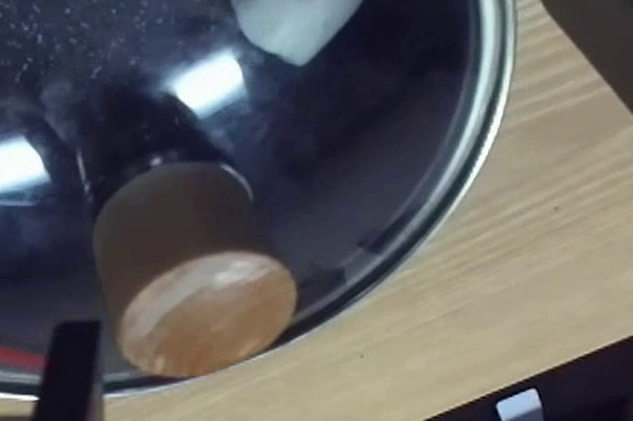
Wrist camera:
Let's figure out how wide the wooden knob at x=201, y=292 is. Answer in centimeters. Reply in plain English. The real-world width of the wooden knob at x=201, y=292 is close to 3.1 cm.
